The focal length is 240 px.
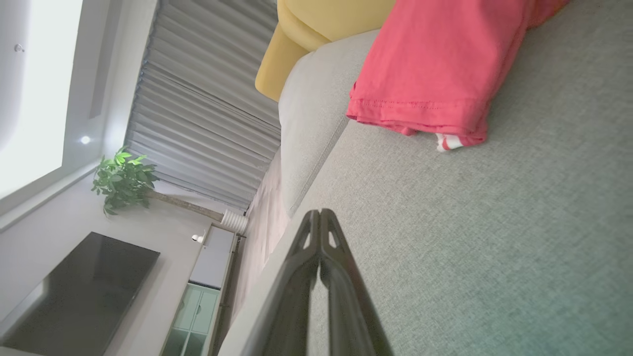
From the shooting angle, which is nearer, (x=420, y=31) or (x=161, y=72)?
(x=420, y=31)

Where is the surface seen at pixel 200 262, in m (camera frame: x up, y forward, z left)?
(-0.691, 2.590, 1.247)

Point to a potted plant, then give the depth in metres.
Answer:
[123, 180], 2.898 metres

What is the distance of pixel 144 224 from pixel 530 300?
3.722 m

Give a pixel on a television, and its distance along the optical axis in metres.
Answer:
(74, 292), 1.989 metres

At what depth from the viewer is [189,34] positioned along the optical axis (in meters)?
3.034

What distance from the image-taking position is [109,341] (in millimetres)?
1846

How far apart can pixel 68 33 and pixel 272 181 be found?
2.478 m

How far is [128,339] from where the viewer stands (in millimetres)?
2002

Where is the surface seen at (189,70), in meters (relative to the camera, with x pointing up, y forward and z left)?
(1.708, 3.232, 1.709)

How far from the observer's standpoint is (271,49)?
249.7 centimetres

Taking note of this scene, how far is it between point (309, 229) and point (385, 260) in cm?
11.8

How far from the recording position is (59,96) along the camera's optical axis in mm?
2404

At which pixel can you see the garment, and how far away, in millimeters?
(435, 64), 167 millimeters

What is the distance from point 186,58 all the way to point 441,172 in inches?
154.89

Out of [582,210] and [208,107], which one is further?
[208,107]

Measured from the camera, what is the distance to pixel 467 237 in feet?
0.468

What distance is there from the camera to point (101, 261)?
231.3 cm

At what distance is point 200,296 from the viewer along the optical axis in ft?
7.511

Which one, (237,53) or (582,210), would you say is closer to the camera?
(582,210)
